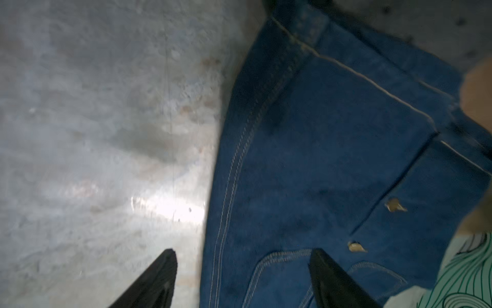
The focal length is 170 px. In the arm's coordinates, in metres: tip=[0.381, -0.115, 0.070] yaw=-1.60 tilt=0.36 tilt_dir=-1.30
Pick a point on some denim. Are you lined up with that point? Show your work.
Denim: at (349, 131)
Where the gripper would land: (220, 191)
Error right in the picture ≈ 0.113 m
Error up in the picture ≈ 0.043 m
Picture right, in the arm's axes = (cos(yaw), sin(yaw)) = (cos(-1.60), sin(-1.60)) = (-0.029, -1.000)
Picture up, in the arm's axes = (-sin(yaw), cos(yaw)) = (1.000, -0.029)
Move = error right * picture right + error up * picture up = 0.113 * (-0.029, -1.000) + 0.043 * (1.000, -0.029) = (0.040, -0.114) m
Target = tip + move = (0.381, -0.115) + (0.040, -0.114) = (0.421, -0.229) m
Distance to move = sqrt(0.040^2 + (-0.114)^2) = 0.121 m
Lined up (within 0.02 m)? 0.121 >= 0.02, so no
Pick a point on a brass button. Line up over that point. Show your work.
Brass button: at (393, 205)
Where the gripper would land: (220, 191)
Error right in the picture ≈ 0.209 m
Error up in the picture ≈ -0.052 m
Picture right, in the arm's axes = (cos(yaw), sin(yaw)) = (cos(-1.60), sin(-1.60)) = (-0.029, -1.000)
Picture up, in the arm's axes = (-sin(yaw), cos(yaw)) = (1.000, -0.029)
Move = error right * picture right + error up * picture up = 0.209 * (-0.029, -1.000) + (-0.052) * (1.000, -0.029) = (-0.058, -0.207) m
Target = tip + move = (0.381, -0.115) + (-0.058, -0.207) = (0.323, -0.322) m
Distance to move = sqrt((-0.058)^2 + (-0.207)^2) = 0.215 m
Lined up already (within 0.02 m)? 0.215 >= 0.02, so no
